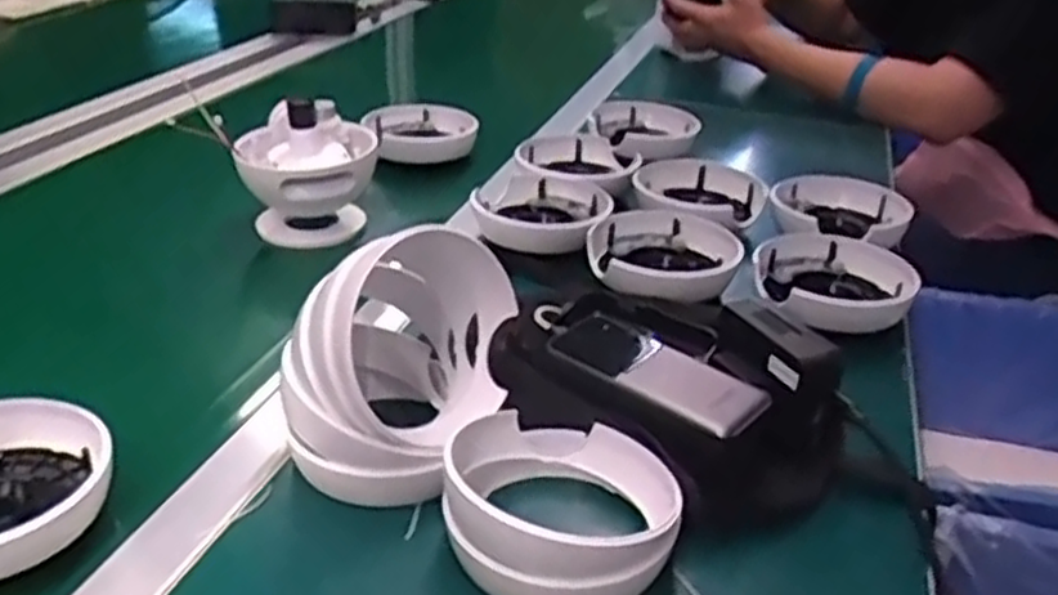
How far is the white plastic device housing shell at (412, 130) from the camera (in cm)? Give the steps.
Edge pixels: (360, 123), (480, 123)
Real size: about 12.2 cm
Size in pixels = 480 - 360 = 120 px
Focal length: about 950 px
Depth = focal length * real size / size in pixels = 950 * 12.2 / 120 = 96.6 cm
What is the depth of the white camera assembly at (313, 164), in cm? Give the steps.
Edge pixels: (304, 97), (304, 249)
Real size: about 12.8 cm
Size in pixels = 249 - 97 = 152 px
Depth = focal length * real size / size in pixels = 950 * 12.8 / 152 = 80.0 cm
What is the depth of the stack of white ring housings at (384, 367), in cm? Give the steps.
Edge pixels: (400, 231), (400, 506)
Real size: about 14.9 cm
Size in pixels = 506 - 231 = 275 px
Depth = focal length * real size / size in pixels = 950 * 14.9 / 275 = 51.5 cm
